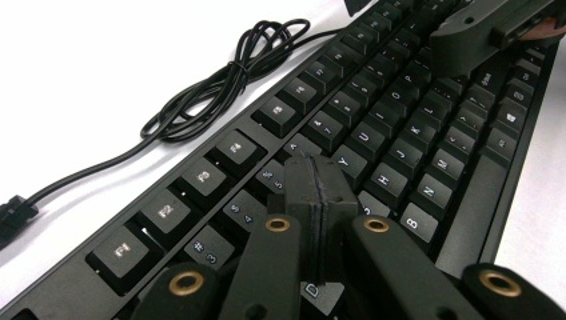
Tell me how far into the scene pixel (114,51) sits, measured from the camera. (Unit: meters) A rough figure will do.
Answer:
Approximately 0.18 m.
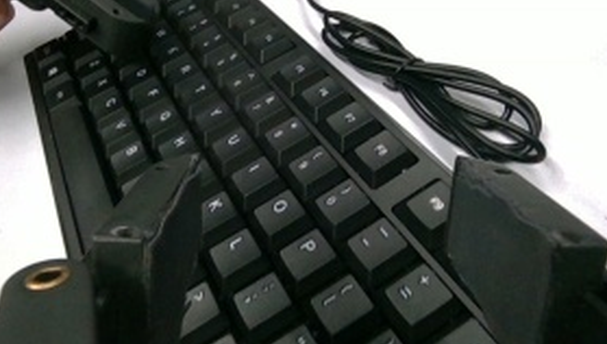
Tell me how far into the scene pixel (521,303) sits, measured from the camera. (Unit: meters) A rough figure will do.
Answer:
Approximately 0.08 m.
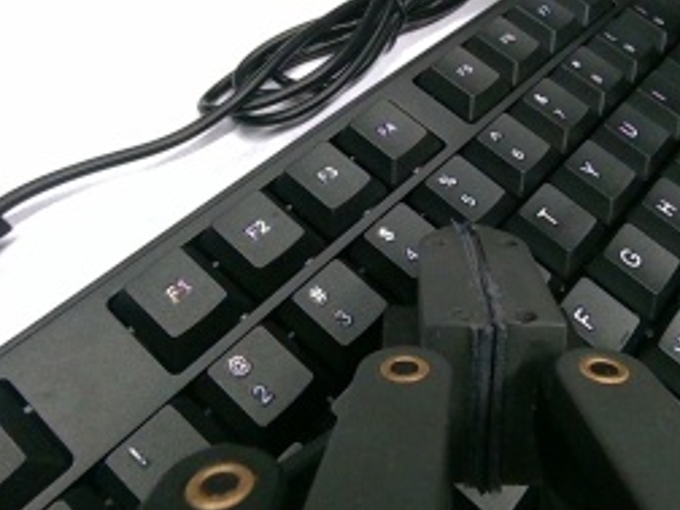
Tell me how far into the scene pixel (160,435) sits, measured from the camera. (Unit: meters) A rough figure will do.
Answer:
Approximately 0.10 m.
